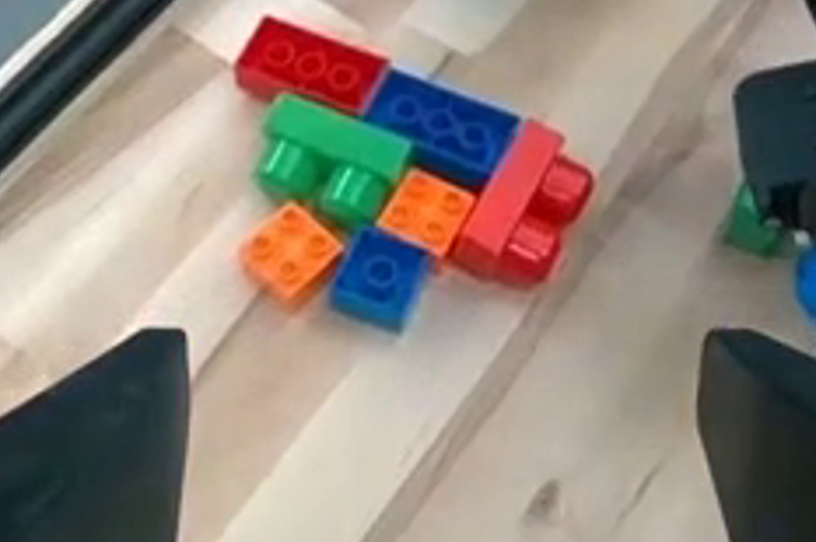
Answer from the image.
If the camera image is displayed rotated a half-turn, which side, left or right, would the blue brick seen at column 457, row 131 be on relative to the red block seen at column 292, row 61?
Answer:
Left
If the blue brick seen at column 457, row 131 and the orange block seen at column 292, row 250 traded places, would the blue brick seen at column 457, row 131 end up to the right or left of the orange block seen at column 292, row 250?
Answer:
Left
